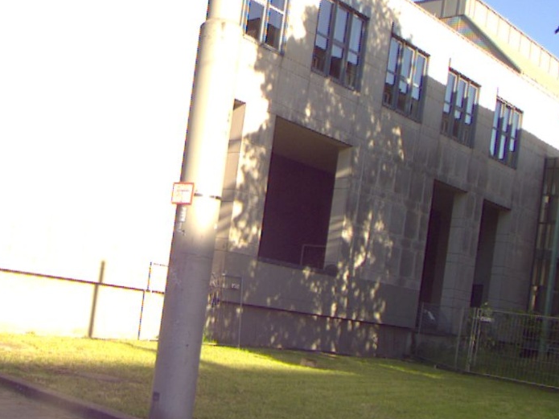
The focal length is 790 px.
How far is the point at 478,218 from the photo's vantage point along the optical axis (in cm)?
3274

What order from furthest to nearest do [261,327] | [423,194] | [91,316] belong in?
1. [423,194]
2. [261,327]
3. [91,316]

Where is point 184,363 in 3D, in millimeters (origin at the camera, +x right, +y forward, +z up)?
(-853, 7112, -1348)

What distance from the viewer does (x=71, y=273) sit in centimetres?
1742

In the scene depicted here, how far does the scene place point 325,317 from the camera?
25142 mm

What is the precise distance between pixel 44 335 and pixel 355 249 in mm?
12089

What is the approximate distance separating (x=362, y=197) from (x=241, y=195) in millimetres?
5731

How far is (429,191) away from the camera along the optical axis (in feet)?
97.6

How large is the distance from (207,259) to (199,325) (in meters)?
0.59

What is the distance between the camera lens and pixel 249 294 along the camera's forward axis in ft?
73.2

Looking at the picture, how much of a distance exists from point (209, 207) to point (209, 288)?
72 centimetres

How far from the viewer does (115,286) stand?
1840cm

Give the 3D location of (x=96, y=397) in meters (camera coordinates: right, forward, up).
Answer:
(-2.30, 9.72, -2.29)

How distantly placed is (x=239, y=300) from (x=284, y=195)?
29.3 ft

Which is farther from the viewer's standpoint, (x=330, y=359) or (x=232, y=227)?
(x=330, y=359)

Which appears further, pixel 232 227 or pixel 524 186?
pixel 524 186

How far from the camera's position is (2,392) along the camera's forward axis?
928cm

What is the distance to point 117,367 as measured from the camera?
12.7 metres

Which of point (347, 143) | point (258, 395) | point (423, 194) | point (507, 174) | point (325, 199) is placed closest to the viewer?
point (258, 395)

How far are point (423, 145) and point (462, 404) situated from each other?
15282 millimetres

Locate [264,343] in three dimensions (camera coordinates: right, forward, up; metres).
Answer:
(-0.46, 23.09, -3.72)

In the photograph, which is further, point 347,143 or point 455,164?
point 455,164

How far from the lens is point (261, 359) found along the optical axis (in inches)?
739
